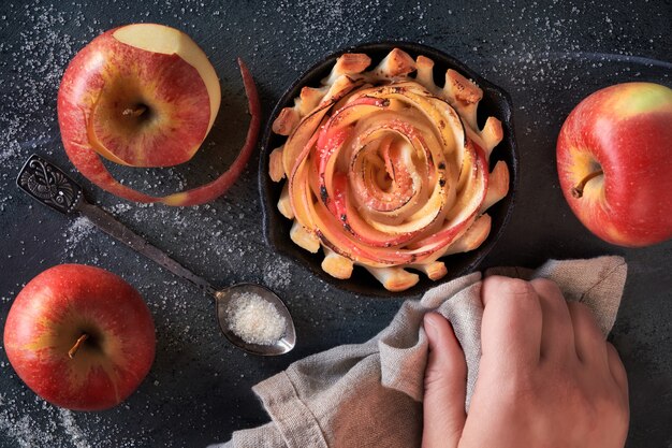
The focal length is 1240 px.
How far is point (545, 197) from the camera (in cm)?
56.8
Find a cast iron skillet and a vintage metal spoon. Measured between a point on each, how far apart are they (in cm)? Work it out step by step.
Cast iron skillet: pixel (360, 274), depth ≈ 54.0 cm
Vintage metal spoon: pixel (74, 202), depth ≈ 56.8 cm
Offset in the image plane ≈ 13.4 cm
Depth offset = 56.8 - 54.0 = 2.8 cm
Total distance = √(offset in the image plane² + depth offset²) = √(13.4² + 2.8²) = 13.7 cm
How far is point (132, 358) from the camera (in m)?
0.543
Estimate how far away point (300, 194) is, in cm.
52.1
